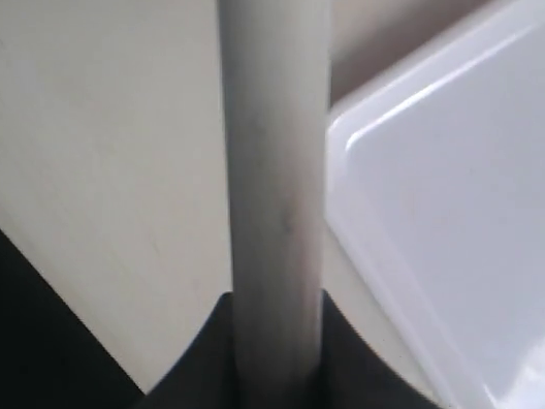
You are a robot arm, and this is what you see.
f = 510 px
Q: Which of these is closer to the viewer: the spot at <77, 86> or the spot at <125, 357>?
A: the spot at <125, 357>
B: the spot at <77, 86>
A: B
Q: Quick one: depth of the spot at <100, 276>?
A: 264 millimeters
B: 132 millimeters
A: A
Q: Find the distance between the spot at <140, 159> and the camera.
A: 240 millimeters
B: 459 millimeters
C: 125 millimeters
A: A
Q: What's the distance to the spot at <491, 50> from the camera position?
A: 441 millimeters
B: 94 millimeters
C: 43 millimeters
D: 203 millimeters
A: D
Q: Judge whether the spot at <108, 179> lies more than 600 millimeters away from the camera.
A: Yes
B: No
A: B
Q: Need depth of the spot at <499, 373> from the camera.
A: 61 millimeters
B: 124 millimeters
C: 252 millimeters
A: C
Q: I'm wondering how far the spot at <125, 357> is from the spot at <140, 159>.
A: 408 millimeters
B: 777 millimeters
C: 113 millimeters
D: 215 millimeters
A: C
